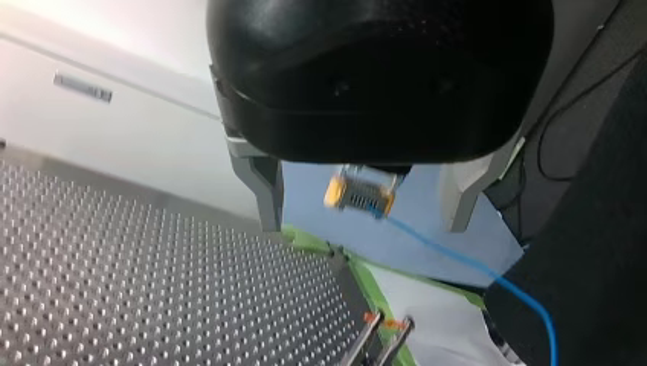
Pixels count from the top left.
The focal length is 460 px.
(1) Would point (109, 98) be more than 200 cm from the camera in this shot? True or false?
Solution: false
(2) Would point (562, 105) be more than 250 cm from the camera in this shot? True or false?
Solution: false
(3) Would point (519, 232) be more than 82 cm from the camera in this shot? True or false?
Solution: true
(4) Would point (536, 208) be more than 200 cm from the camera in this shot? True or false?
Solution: false
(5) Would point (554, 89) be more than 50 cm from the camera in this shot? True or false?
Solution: true
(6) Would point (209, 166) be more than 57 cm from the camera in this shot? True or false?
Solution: true
